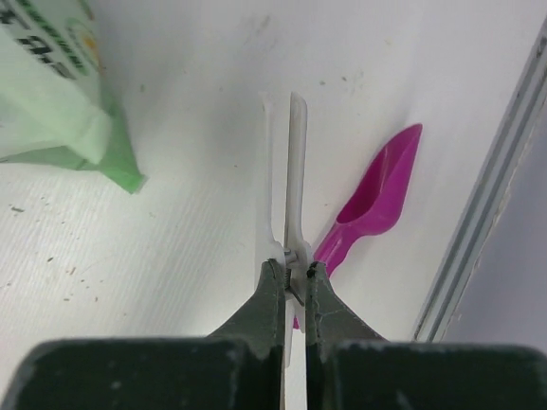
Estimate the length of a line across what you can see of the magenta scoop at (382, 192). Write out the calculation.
Real span ≈ 14.8 cm
Edge pixels: (335, 268), (421, 133)
Span in the image = √((421 − 335)² + (268 − 133)²) = 160 px
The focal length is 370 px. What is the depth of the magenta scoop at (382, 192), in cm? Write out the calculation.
Distance from the camera = focal length × real span ÷ span in the image = 370 × 14.8 ÷ 160 = 34.2 cm
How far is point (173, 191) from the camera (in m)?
0.351
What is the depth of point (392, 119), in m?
0.388
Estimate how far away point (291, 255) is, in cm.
14.6
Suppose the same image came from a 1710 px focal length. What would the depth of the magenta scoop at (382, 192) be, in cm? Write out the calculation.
Distance from the camera = focal length × real span ÷ span in the image = 1710 × 14.8 ÷ 160 = 158.2 cm
